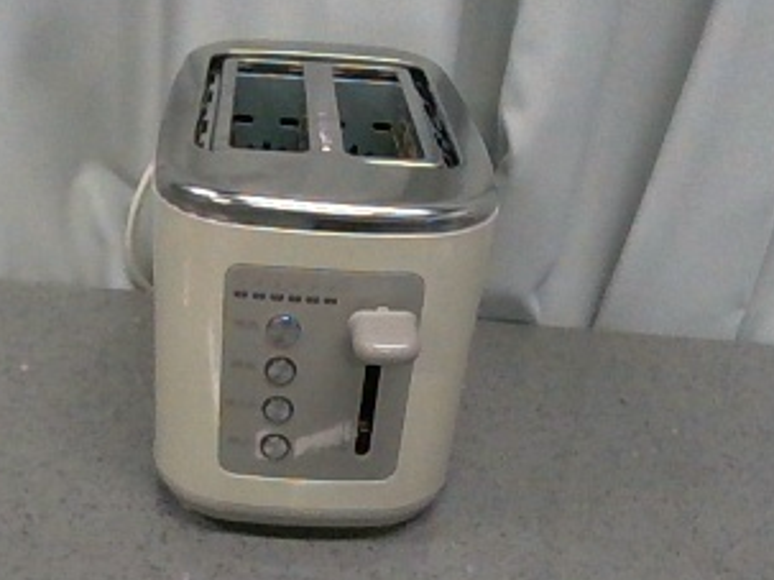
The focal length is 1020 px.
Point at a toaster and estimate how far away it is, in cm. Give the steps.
Position in the image: (320, 169)
Edge pixels: (154, 283), (481, 283)
Size in pixels = 481 − 154 = 327 px
Real size ≈ 14.2 cm
Distance from the camera = focal length × real size ÷ size in pixels = 1020 × 14.2 ÷ 327 = 44.3 cm
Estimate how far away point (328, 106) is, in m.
0.508
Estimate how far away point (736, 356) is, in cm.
70.6
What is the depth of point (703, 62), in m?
0.596
